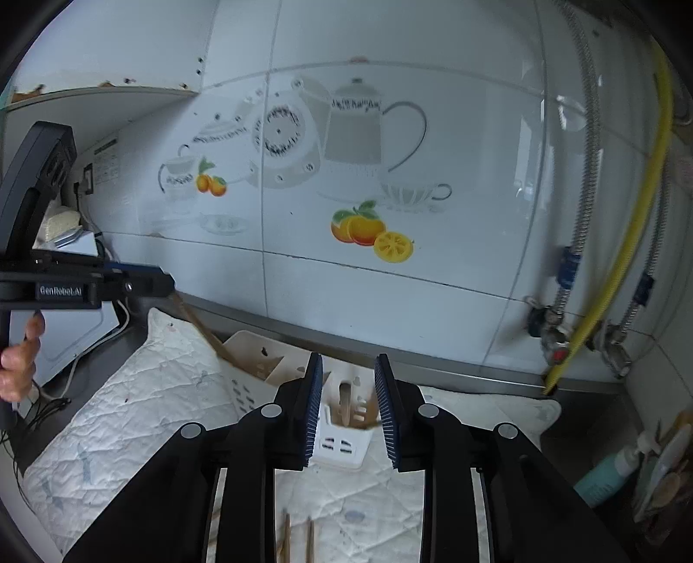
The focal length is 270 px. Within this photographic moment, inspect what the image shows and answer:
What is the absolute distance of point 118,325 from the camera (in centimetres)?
47.6

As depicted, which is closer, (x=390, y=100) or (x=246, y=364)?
(x=390, y=100)

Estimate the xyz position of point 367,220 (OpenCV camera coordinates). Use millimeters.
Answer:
(24, -85, 296)

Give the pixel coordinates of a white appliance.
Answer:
(73, 338)

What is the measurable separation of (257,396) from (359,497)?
18.1 cm

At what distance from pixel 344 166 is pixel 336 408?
259 millimetres

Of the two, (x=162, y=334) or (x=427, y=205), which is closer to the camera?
(x=427, y=205)

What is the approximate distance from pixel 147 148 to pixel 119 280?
0.395 metres

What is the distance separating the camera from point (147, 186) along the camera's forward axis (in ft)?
1.196

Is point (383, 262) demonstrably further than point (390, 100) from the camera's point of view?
Yes

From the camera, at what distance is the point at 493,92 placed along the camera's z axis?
188mm

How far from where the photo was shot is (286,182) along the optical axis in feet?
0.987

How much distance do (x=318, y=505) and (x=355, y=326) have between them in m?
0.247

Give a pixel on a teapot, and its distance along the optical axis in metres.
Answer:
(359, 129), 0.251 metres

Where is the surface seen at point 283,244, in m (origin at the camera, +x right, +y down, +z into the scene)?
(-0.082, -0.066, 0.341)

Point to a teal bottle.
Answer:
(607, 476)

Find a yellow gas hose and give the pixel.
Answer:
[631,244]

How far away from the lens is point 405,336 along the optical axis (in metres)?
0.350

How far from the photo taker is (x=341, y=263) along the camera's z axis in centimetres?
32.9

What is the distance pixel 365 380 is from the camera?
29.0 centimetres

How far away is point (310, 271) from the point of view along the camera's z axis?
347 mm
